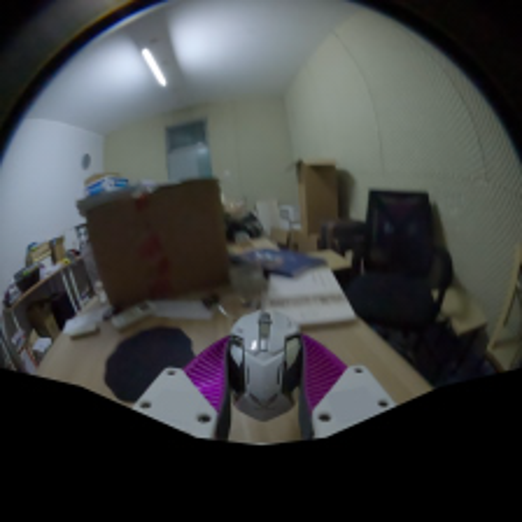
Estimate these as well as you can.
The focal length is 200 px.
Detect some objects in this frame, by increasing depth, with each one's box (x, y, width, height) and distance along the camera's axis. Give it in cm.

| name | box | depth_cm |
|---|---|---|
| black round mouse pad | [105, 329, 88, 74] | 29.9 |
| open white book | [263, 268, 94, 58] | 43.6 |
| brown cardboard box | [86, 179, 142, 129] | 51.6 |
| black office chair | [347, 191, 105, 159] | 95.6 |
| brown cardboard box | [296, 161, 42, 74] | 196.8 |
| brown cardboard box | [289, 231, 30, 23] | 239.9 |

